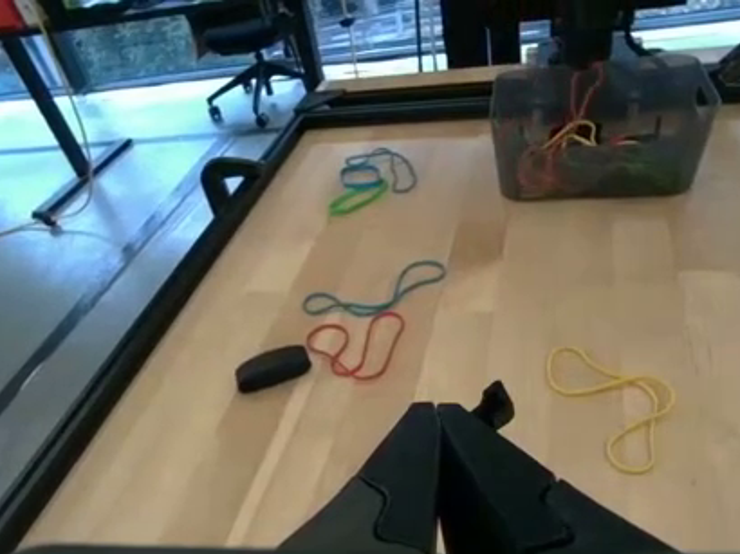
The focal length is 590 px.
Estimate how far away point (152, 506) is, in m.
0.391
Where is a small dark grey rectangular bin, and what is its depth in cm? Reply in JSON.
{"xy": [647, 101], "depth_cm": 60.3}
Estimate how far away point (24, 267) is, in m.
2.466
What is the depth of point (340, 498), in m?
0.069
